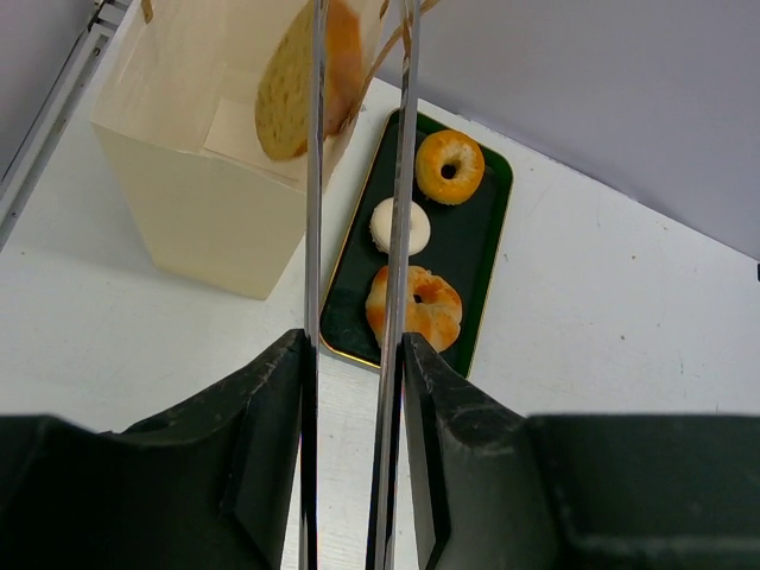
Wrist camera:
What is the remaining forward travel for the fingers to reach the tray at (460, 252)? Answer in cm. approximately 31.5 cm
What is the remaining forward travel for the fingers to reach the tall cream paper bag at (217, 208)? Answer in cm. approximately 13.0 cm
Tell me whether the tall cream paper bag is left or right of the end effector. left
For the next grasp on the tray, shift left or shift right? right
